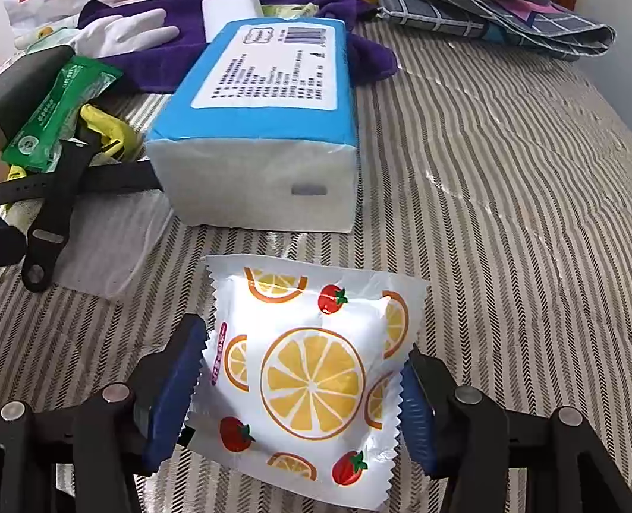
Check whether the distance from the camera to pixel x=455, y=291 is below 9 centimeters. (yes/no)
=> No
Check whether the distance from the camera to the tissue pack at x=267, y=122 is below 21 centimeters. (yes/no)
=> Yes
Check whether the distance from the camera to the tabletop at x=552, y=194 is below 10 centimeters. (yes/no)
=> No
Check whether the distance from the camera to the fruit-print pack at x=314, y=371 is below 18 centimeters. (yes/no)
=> Yes
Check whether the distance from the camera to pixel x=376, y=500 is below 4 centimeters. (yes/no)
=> No
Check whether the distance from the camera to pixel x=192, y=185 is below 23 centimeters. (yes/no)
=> Yes
